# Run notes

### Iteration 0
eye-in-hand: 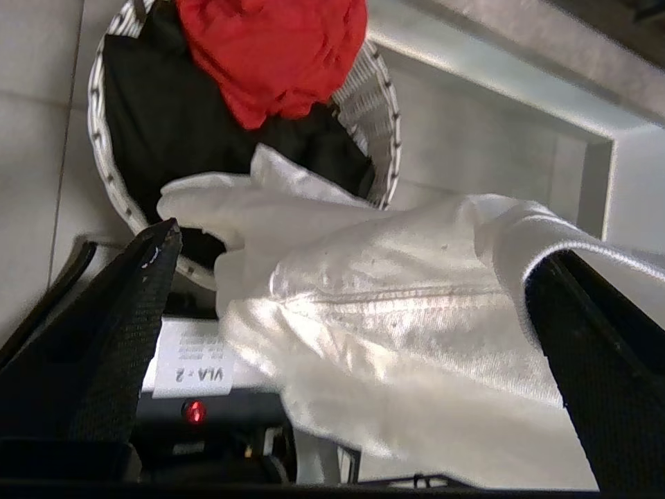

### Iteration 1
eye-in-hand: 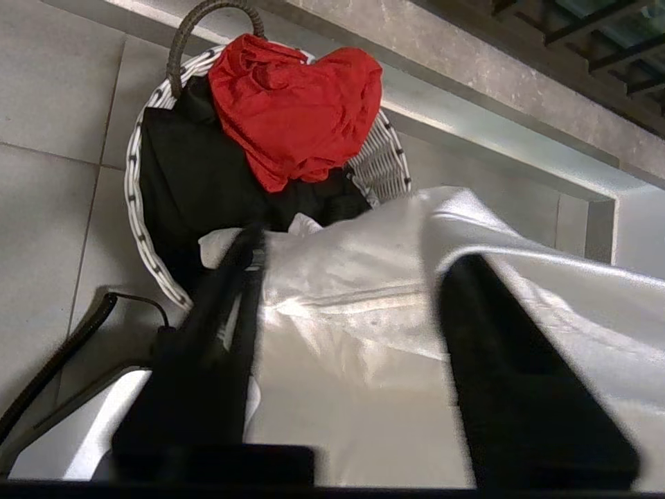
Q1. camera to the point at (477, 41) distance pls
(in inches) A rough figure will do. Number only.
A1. 32

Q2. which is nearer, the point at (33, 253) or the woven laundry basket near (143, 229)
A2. woven laundry basket near (143, 229)

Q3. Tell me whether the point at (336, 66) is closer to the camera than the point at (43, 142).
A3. yes

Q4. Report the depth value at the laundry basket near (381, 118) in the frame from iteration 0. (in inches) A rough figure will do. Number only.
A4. 25

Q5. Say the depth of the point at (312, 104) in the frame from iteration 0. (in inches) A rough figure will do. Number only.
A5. 22

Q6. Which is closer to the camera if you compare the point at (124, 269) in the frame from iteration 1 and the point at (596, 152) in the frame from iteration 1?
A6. point at (124, 269) in the frame from iteration 1

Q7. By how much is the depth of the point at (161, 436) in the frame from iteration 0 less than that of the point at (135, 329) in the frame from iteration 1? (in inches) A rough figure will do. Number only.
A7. 10

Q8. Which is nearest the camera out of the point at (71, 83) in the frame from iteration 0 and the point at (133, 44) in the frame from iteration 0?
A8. point at (133, 44) in the frame from iteration 0

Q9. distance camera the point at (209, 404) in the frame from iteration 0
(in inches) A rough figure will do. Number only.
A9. 21

